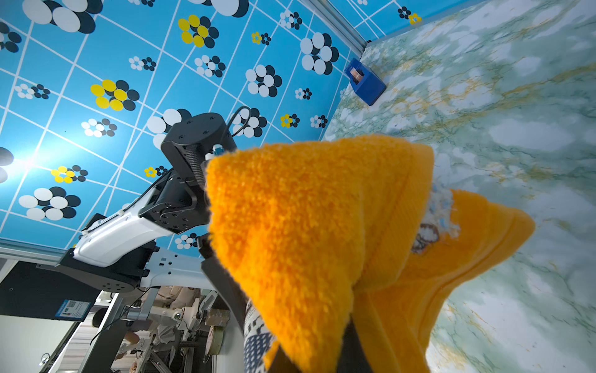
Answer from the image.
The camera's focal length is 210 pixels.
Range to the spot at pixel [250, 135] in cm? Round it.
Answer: 73 cm
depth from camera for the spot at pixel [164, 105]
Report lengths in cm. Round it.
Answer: 62 cm
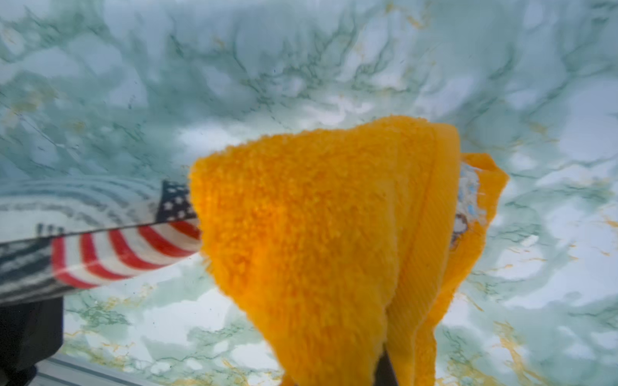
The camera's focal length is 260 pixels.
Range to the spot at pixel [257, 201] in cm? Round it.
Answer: 6 cm
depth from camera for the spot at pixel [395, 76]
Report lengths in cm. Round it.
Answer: 16 cm
